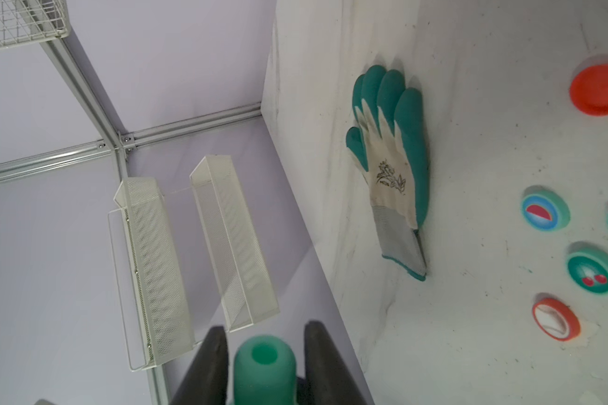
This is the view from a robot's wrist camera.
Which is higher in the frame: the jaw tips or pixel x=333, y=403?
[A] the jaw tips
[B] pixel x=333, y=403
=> [A]
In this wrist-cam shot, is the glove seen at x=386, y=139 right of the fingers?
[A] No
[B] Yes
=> [B]
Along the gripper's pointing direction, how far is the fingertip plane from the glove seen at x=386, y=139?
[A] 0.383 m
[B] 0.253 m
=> [B]
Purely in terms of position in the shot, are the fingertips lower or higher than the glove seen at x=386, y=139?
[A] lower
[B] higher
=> [A]
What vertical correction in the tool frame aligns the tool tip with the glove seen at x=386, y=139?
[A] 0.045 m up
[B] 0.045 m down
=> [B]
